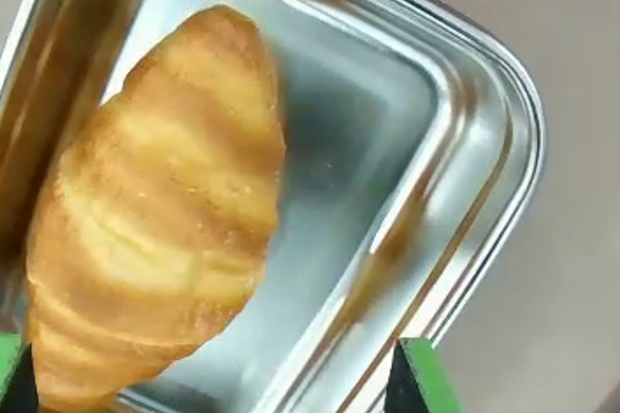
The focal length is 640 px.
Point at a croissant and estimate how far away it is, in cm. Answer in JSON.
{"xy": [157, 206], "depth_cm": 16.4}
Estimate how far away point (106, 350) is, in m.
0.18
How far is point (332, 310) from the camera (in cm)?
20.7
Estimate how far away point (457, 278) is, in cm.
14.7
